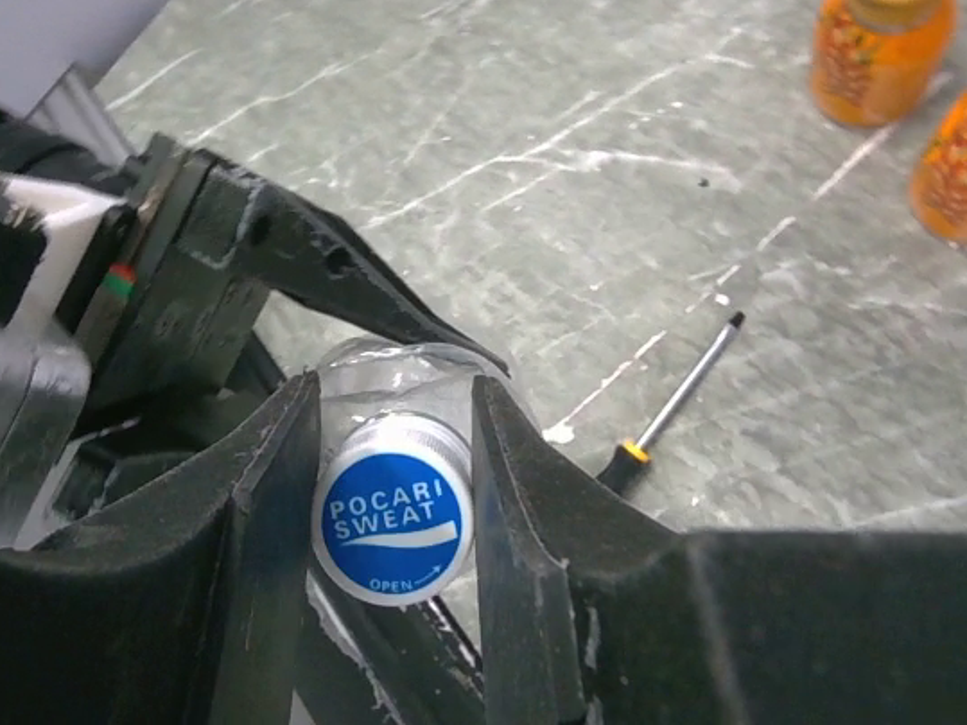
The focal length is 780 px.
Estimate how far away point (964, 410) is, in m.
0.403
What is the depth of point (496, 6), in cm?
55.6
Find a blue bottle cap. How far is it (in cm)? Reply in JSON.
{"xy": [392, 523], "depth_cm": 13.6}
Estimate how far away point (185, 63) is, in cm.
66.6
